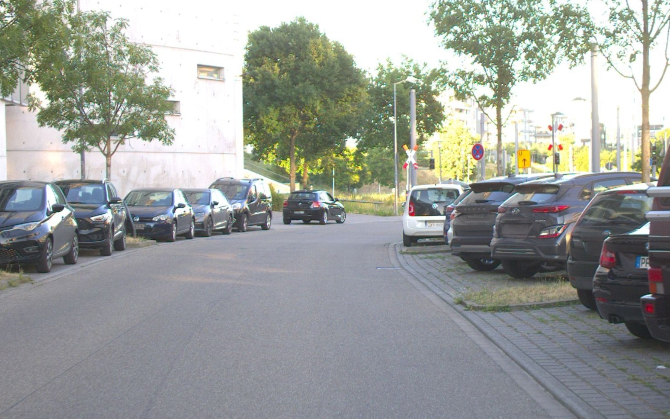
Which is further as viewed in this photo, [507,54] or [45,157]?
[45,157]

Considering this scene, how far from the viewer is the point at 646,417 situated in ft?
31.6

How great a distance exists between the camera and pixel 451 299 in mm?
19532

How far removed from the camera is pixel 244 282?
22820 millimetres

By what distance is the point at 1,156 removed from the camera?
43480mm

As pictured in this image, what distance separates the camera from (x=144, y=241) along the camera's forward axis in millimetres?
35682

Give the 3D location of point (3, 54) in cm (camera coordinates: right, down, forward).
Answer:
(-478, -221, 2138)

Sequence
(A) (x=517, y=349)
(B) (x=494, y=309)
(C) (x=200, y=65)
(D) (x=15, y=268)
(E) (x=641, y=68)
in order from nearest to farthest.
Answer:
1. (A) (x=517, y=349)
2. (B) (x=494, y=309)
3. (E) (x=641, y=68)
4. (D) (x=15, y=268)
5. (C) (x=200, y=65)

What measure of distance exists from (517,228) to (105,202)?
12.3 metres

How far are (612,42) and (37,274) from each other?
928cm

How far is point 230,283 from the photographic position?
74.0ft

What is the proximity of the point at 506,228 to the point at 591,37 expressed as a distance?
14.1 ft

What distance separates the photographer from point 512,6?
111 ft

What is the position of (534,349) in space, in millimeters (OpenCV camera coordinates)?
(1813, 1257, 13439)

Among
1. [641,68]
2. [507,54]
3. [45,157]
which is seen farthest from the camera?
[45,157]

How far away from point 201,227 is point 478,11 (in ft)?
40.3

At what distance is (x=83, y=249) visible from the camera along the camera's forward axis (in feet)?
90.4

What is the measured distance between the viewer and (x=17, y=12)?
909 inches

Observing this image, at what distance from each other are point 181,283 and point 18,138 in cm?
2435

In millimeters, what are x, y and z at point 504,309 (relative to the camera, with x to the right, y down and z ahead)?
(1965, 1149, 17142)

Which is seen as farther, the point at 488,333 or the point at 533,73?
the point at 533,73

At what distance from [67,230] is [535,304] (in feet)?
35.0
